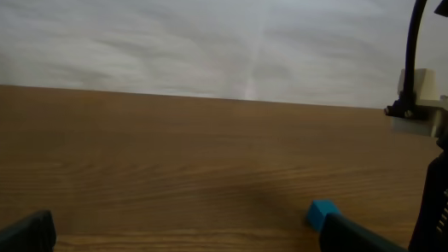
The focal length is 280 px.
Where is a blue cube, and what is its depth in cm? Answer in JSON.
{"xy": [316, 216], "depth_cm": 33.9}
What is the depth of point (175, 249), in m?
0.292
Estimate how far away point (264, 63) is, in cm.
64.2
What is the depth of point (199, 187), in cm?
38.2
